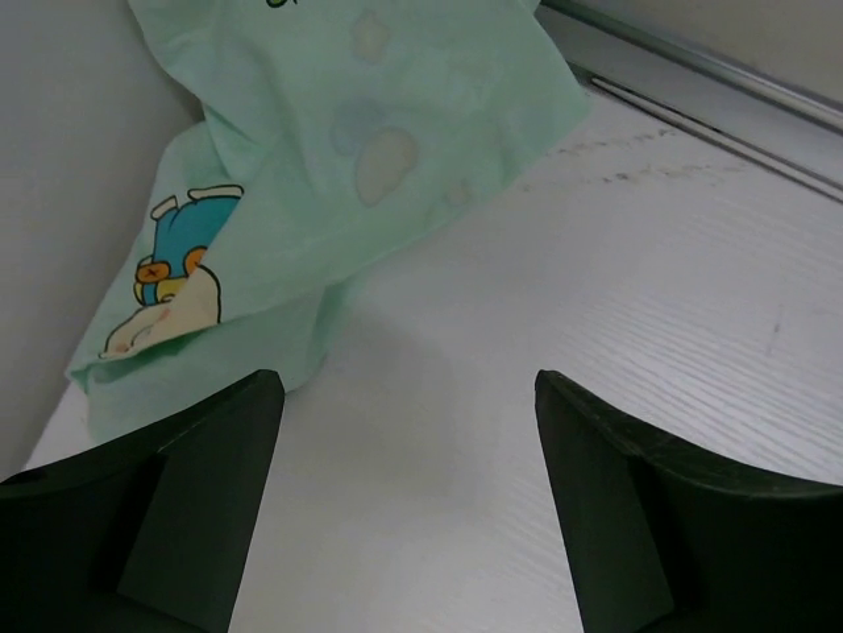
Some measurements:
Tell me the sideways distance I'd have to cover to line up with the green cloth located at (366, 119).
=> Left: 1.5 cm
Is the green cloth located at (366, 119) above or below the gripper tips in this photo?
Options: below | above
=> above
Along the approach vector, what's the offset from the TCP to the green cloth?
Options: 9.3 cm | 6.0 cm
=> 9.3 cm
